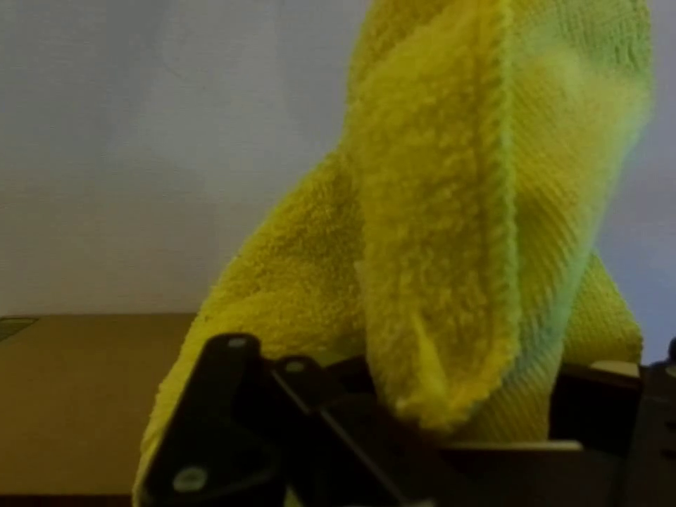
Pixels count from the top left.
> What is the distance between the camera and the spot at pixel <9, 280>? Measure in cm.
50.4 centimeters
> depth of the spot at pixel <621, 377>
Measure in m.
0.119 meters
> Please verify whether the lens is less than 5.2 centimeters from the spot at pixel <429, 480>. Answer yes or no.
No
